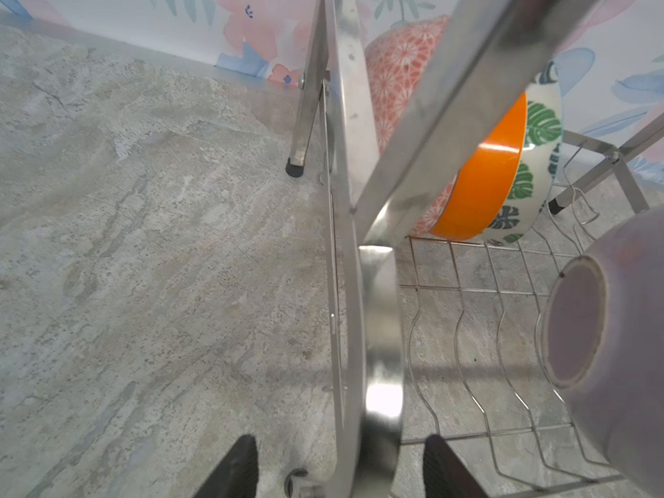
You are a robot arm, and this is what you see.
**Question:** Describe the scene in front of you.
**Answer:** A metal wire dish rack stands on a grey, marbled surface, with colourful patterned bowls at the back and a plain pale purple bowl on the right. Behind it is a light backdrop with pink and blue flowers and leaves. The tips of your gripper show at the bottom edge.

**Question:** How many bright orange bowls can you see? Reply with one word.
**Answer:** One

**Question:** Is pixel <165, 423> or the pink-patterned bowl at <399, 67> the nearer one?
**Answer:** I'd say the pink-patterned bowl at <399, 67>.

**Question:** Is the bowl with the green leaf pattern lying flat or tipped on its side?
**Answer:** It is tipped on its side.

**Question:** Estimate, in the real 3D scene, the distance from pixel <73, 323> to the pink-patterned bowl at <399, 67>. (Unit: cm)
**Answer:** ~22.7 cm

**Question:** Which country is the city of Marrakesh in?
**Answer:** Marrakesh is in Morocco.

